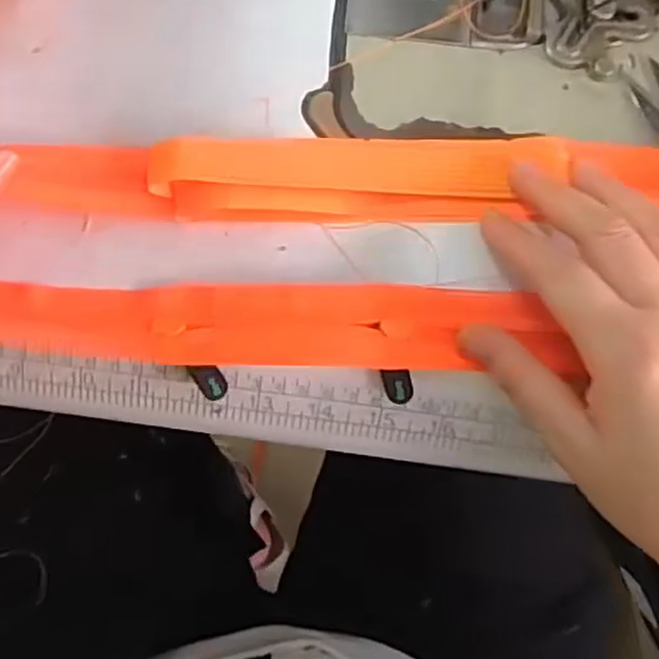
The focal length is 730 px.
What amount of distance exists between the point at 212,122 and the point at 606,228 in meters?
0.16

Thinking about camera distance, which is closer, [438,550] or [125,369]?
[125,369]

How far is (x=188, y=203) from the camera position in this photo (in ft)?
0.96

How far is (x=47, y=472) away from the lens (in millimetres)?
488

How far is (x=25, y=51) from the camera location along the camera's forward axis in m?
0.30

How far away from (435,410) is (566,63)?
16.1 centimetres

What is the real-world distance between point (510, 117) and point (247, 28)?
4.84 inches

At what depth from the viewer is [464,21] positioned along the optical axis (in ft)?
1.04

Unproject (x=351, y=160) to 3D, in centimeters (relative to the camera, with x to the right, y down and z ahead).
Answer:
(0.9, -7.2, 30.1)

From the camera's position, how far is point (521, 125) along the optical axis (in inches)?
12.39

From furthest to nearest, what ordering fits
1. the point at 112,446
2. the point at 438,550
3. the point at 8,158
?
the point at 112,446
the point at 438,550
the point at 8,158

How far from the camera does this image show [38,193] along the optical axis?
0.950 ft

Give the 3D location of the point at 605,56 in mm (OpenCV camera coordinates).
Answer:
(120, -121, 319)

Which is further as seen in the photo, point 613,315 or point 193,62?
point 193,62

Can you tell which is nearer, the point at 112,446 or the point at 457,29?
the point at 457,29

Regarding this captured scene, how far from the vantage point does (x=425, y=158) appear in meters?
0.31

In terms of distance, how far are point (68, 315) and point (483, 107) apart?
0.649 ft

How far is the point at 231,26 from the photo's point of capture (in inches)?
12.31

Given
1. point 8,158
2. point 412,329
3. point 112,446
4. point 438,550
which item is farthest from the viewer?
point 112,446

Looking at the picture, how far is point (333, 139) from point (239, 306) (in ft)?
0.27

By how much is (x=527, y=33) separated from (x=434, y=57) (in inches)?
1.62

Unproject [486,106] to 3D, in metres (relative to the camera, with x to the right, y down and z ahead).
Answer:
(0.068, -0.098, 0.315)

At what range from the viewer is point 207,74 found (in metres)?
0.31
